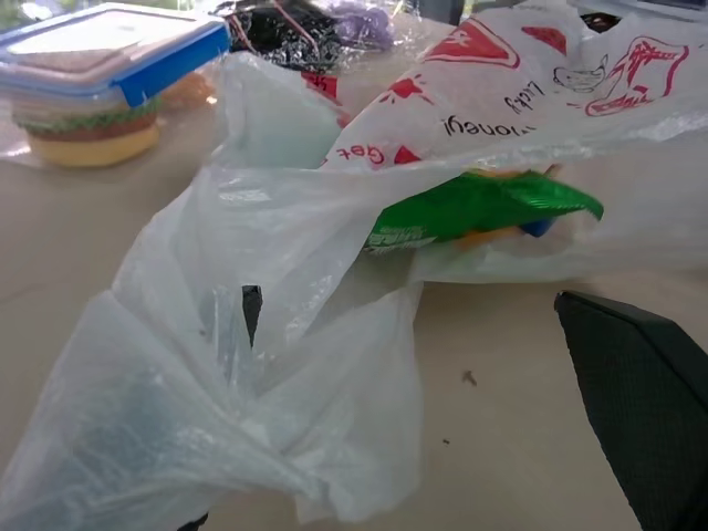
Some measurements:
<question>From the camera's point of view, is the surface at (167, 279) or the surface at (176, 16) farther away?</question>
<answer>the surface at (176, 16)</answer>
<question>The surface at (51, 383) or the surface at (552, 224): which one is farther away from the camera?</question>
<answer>the surface at (552, 224)</answer>
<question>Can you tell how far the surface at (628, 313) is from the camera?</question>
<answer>3.0 in</answer>
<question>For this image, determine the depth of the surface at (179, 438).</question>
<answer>3.3 in</answer>
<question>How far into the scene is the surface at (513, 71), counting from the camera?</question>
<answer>7.7 in</answer>
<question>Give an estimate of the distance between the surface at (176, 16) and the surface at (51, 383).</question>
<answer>14.6 in</answer>
